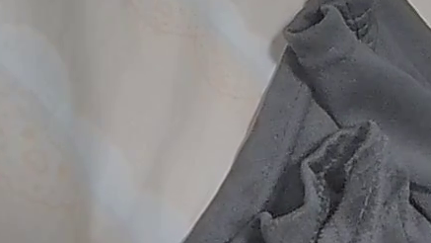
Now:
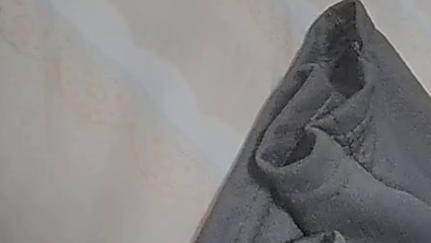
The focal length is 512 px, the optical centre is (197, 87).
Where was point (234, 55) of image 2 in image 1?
out of view
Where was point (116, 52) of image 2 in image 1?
out of view
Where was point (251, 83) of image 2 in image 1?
[286, 10]
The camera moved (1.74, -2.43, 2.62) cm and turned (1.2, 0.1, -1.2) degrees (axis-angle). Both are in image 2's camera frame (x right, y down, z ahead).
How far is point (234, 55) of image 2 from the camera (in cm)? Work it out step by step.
Same point in image 1: out of view, so can't triangulate
Depth by eye ≈ 17.6 cm
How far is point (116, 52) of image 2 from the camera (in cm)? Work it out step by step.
Same point in image 1: out of view, so can't triangulate
Depth by eye ≈ 15.2 cm
